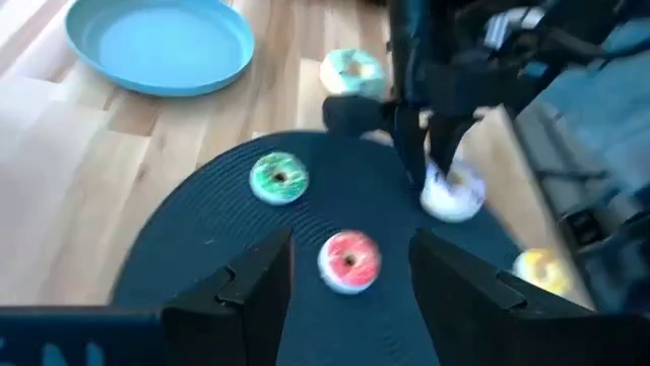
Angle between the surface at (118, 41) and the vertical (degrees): 89
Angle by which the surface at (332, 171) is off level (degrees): 0
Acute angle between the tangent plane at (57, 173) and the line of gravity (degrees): 90
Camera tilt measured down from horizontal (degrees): 52
